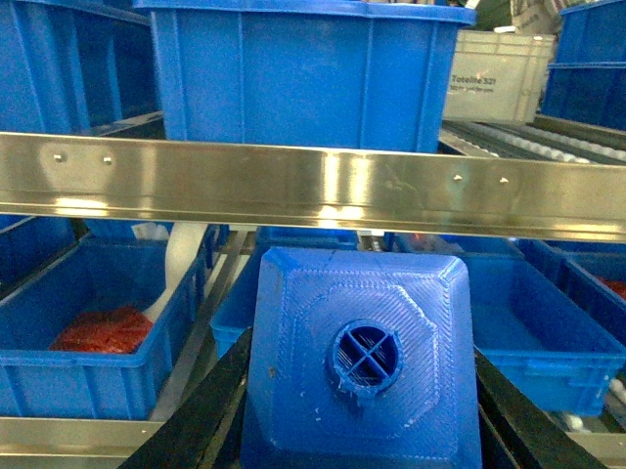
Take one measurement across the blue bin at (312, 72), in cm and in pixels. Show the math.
True size ~ 32.2 cm
Edges: (157, 65), (448, 79)
Apparent size = sqrt((448 - 157)**2 + (79 - 65)**2) = 291 px
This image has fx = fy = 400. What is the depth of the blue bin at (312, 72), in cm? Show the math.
Depth = focal length * true size / apparent size = 400 * 32.2 / 291 = 44.3 cm
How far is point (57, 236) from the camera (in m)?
1.35
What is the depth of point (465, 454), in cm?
7.0
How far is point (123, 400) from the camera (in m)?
0.72
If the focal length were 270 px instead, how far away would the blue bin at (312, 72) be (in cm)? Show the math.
Depth = focal length * true size / apparent size = 270 * 32.2 / 291 = 29.9 cm
